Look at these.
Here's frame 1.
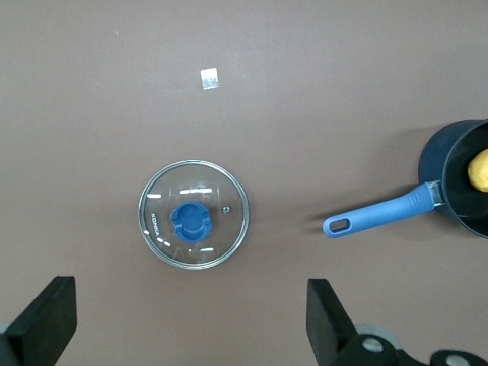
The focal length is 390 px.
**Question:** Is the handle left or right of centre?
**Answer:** right

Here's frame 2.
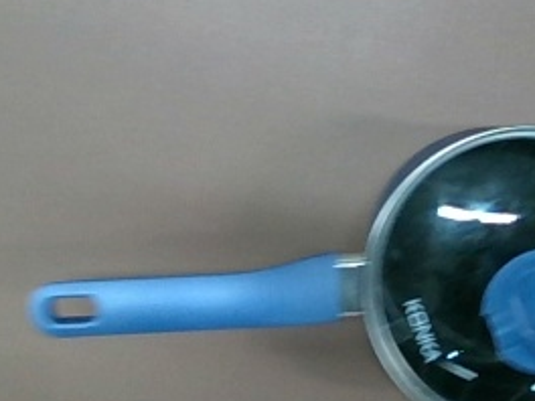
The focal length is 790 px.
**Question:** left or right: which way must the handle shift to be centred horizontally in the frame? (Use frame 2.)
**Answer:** right

